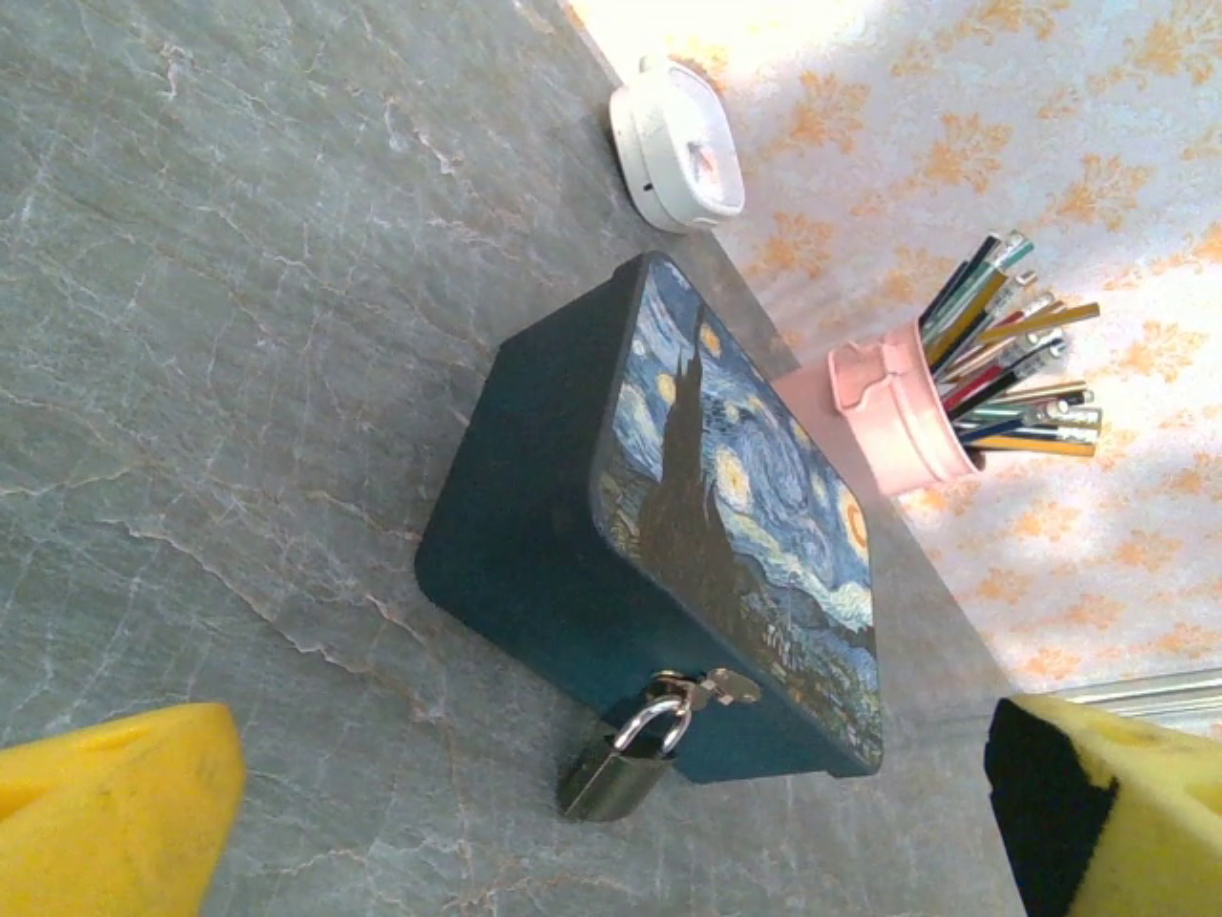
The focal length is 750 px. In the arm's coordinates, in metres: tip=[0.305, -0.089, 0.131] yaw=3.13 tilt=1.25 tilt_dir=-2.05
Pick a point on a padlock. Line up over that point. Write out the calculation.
Padlock: at (621, 765)
Where the gripper would land: (158, 814)
Gap right in the picture ≈ 0.123 m
Gap up in the picture ≈ 0.024 m
Picture right, in the arm's axes = (cos(yaw), sin(yaw)) = (cos(3.13), sin(3.13)) = (-1.000, 0.012)
Picture up, in the arm's axes = (-sin(yaw), cos(yaw)) = (-0.012, -1.000)
Move = gap right · picture right + gap up · picture up = 0.123 · (-1.000, 0.012) + 0.024 · (-0.012, -1.000) = (-0.123, -0.023) m
Target = tip + move = (0.305, -0.089) + (-0.123, -0.023) = (0.182, -0.112) m
Distance to move = √((-0.123)² + (-0.023)²) = 0.125 m
Lined up before the move (within 0.02 m)? 0.125 ≥ 0.02, so no
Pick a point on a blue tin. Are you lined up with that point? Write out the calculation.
Blue tin: at (554, 554)
Where the gripper would land: (158, 814)
Gap right in the picture ≈ 0.057 m
Gap up in the picture ≈ 0.064 m
Picture right, in the arm's axes = (cos(yaw), sin(yaw)) = (cos(3.13), sin(3.13)) = (-1.000, 0.012)
Picture up, in the arm's axes = (-sin(yaw), cos(yaw)) = (-0.012, -1.000)
Move = gap right · picture right + gap up · picture up = 0.057 · (-1.000, 0.012) + 0.064 · (-0.012, -1.000) = (-0.058, -0.063) m
Target = tip + move = (0.305, -0.089) + (-0.058, -0.063) = (0.247, -0.152) m
Distance to move = √((-0.058)² + (-0.063)²) = 0.086 m
Lined up (within 0.02 m)? 0.086 ≥ 0.02, so no
